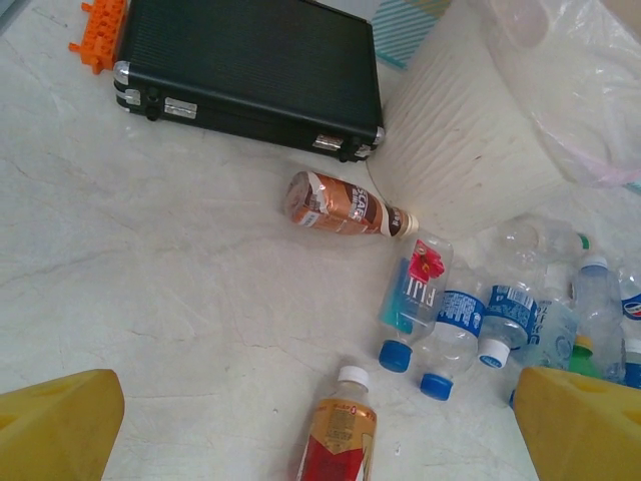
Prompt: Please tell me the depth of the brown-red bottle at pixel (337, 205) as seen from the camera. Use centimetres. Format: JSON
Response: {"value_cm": 41.5}

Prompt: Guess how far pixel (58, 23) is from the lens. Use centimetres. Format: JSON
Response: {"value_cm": 43.7}

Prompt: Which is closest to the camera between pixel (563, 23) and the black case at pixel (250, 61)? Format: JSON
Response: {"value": "pixel (563, 23)"}

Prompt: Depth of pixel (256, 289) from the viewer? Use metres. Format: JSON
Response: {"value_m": 0.408}

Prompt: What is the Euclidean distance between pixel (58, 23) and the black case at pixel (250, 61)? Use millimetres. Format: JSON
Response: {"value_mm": 221}

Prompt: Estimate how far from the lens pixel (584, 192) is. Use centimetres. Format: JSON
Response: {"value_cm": 69.9}

